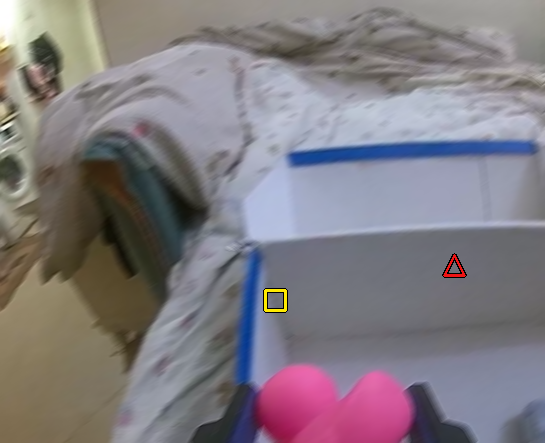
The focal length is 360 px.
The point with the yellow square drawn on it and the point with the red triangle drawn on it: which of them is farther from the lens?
The point with the yellow square drawn on it is deeper.

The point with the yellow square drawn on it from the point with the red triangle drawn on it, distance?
About 139mm apart.

